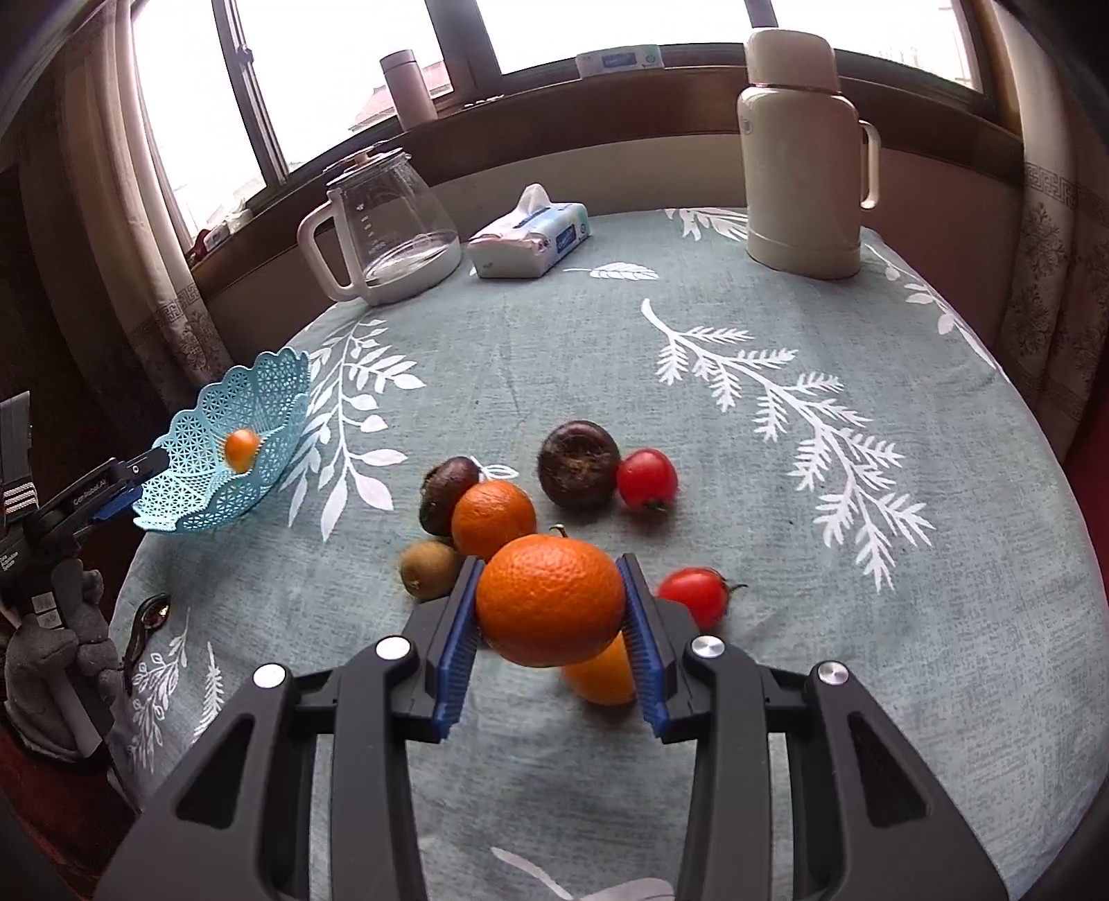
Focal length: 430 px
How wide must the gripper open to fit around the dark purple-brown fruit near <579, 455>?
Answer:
Around 3.9 cm
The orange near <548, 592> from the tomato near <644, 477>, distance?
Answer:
Around 10.5 cm
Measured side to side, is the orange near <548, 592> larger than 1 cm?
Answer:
Yes
